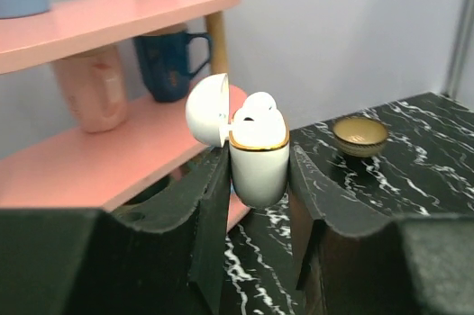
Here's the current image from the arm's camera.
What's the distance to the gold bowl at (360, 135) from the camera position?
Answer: roughly 29.0 inches
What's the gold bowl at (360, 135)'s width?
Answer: roughly 4.1 inches
